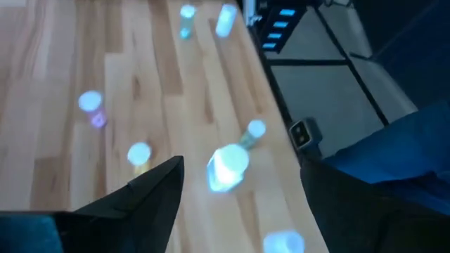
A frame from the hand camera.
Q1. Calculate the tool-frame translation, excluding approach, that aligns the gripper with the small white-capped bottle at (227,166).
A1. Left by 10 mm / down by 87 mm.

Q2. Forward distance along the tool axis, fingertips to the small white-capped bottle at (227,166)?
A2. Approximately 156 mm.

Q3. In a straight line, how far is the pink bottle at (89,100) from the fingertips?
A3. Approximately 280 mm.

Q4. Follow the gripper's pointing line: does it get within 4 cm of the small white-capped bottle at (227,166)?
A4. No.

